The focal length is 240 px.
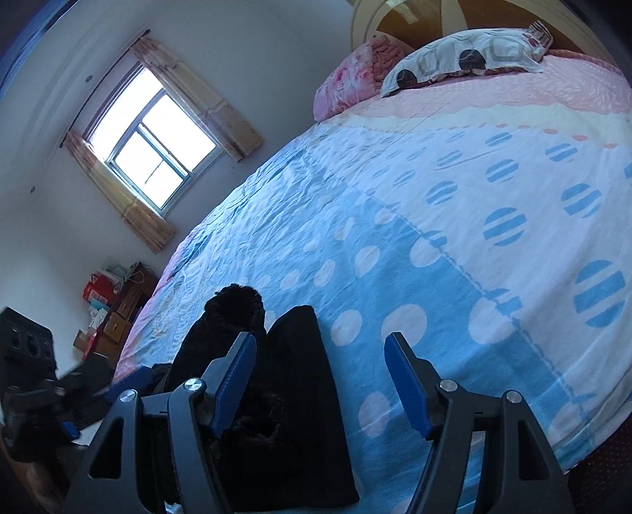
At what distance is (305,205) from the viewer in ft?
1.361

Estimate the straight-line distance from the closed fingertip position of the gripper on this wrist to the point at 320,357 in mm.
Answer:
50

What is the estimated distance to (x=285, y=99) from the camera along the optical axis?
5.941ft

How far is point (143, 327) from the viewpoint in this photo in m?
0.659

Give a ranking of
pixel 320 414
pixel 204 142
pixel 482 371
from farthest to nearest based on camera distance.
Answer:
1. pixel 204 142
2. pixel 320 414
3. pixel 482 371

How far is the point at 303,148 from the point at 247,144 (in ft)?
4.614

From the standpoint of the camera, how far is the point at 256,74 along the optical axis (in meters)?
1.622

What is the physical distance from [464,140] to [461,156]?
0.127ft

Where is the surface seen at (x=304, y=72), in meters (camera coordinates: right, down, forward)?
(-0.123, -1.861, 1.688)

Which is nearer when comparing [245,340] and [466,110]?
[245,340]

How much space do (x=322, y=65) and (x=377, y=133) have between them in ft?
6.704

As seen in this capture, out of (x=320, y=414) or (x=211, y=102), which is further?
(x=211, y=102)

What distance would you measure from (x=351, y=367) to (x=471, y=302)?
89 millimetres

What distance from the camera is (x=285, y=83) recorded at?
5.660 feet

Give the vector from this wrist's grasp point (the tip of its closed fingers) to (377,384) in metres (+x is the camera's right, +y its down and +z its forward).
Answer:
(0.035, 0.031, 0.002)

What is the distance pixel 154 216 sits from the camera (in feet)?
6.626

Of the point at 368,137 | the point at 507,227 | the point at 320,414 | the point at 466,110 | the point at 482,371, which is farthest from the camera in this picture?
the point at 368,137

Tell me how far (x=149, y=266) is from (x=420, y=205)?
9.524 feet

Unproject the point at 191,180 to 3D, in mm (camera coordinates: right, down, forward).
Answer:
(-1245, -900, 2040)

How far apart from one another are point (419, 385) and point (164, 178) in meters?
2.709

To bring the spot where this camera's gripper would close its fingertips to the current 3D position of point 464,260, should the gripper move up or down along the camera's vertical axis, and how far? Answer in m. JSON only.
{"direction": "up", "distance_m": 0.043}

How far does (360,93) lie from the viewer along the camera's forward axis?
830 millimetres

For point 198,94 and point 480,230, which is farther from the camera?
point 198,94

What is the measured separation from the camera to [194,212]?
2178mm

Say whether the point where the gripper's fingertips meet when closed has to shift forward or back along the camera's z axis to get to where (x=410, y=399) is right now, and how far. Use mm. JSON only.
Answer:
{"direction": "back", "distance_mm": 54}

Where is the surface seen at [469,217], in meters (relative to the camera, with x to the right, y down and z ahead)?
(0.102, -0.037, 0.138)

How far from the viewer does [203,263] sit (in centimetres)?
66.0
